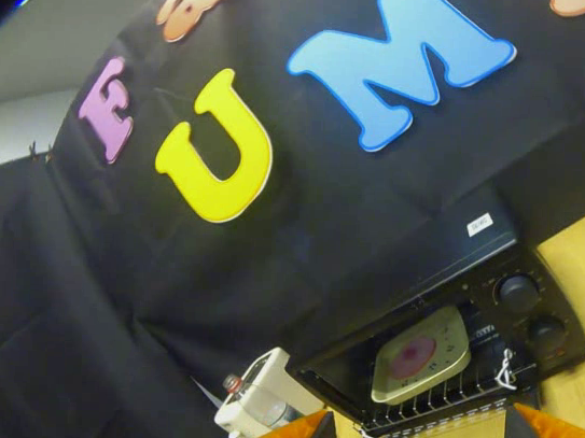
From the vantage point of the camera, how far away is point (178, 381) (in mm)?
941

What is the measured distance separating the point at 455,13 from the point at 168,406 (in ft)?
4.499

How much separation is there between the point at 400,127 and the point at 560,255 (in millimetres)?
373

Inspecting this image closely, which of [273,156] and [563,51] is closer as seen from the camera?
[563,51]

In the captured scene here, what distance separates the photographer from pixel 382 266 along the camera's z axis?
1.551 ft

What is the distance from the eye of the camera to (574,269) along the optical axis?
0.383 metres

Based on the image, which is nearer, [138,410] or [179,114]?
[179,114]

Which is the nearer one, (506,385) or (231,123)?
(506,385)

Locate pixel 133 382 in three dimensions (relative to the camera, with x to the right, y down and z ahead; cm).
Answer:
(-60.2, 56.6, 97.2)

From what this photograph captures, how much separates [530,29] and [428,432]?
71.1cm

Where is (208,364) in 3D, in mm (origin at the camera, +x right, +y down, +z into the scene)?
(-273, 450, 908)

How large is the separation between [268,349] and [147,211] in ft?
1.747

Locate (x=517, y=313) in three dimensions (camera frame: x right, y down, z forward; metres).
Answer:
(0.206, 0.098, 0.260)

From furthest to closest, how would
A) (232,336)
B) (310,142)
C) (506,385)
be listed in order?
(232,336) > (310,142) > (506,385)

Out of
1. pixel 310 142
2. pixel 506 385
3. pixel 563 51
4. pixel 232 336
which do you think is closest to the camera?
pixel 506 385

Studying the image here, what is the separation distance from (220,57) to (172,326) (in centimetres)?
79.4

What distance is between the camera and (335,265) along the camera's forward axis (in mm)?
705

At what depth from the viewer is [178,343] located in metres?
0.934

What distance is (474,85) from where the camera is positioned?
0.475m

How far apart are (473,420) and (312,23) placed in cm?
75.2

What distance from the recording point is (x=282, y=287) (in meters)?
0.784

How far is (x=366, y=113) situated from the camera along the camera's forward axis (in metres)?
0.573

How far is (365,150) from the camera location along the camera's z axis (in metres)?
0.600
